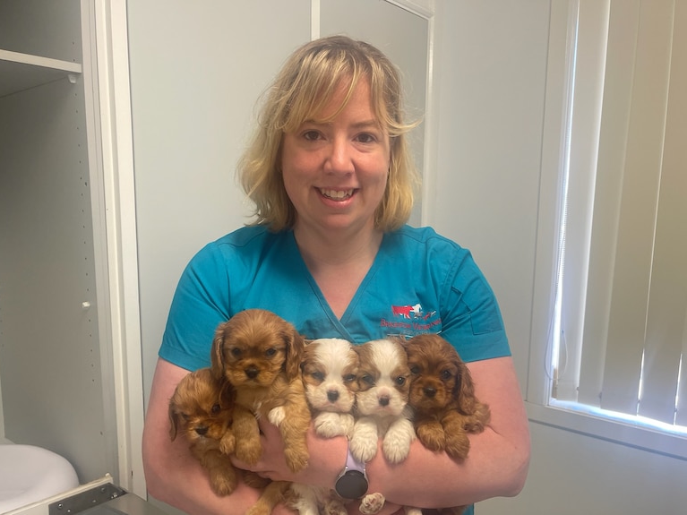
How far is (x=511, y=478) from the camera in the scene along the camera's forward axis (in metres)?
0.82

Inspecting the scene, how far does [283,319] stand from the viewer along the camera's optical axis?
789 millimetres

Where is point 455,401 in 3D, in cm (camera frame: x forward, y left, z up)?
(75, -17, -21)

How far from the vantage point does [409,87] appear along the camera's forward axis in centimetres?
170

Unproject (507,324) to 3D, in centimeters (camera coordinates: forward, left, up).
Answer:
(183, -59, -24)

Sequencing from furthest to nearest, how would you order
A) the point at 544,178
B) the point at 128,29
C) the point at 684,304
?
1. the point at 544,178
2. the point at 684,304
3. the point at 128,29

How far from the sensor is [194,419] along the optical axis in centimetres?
69

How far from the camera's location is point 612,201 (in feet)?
5.10

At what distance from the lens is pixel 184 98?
1.24 m

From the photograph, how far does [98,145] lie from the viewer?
1.12 m

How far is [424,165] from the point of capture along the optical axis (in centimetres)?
195

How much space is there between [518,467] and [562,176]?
113cm

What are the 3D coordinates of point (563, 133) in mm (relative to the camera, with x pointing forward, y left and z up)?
(1661, -720, 407)

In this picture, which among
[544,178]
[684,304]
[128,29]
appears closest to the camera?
[128,29]

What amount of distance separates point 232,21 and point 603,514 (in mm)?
1862

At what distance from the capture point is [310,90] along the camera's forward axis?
0.82 m

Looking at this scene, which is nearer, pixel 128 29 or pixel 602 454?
pixel 128 29

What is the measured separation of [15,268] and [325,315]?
974 millimetres

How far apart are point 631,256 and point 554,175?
352 mm

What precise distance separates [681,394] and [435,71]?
1.36 m

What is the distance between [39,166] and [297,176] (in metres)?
0.77

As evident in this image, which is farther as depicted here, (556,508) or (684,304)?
(556,508)

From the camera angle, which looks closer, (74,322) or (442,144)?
(74,322)
